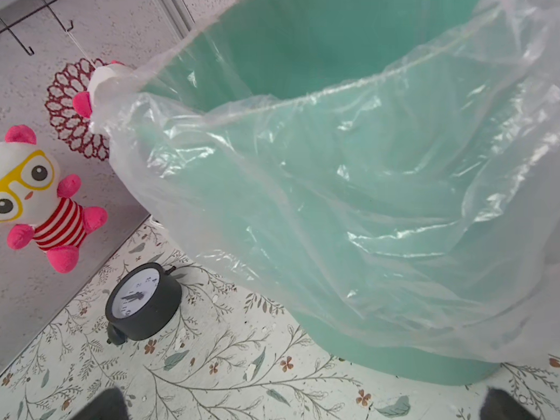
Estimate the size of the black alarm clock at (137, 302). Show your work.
Real span ≈ 9.9 cm
Endpoints: (105, 310), (181, 293)
Span in pixels = √((181 − 105)² + (310 − 293)²) = 78 px
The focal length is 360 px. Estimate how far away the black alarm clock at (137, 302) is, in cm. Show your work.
Distance from the camera = focal length × real span / span in pixels = 360 × 9.9 / 78 = 45.7 cm
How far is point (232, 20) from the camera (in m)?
0.29
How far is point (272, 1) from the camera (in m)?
0.30
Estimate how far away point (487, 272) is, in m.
0.14
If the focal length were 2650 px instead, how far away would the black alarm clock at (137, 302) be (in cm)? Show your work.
Distance from the camera = focal length × real span / span in pixels = 2650 × 9.9 / 78 = 336.3 cm
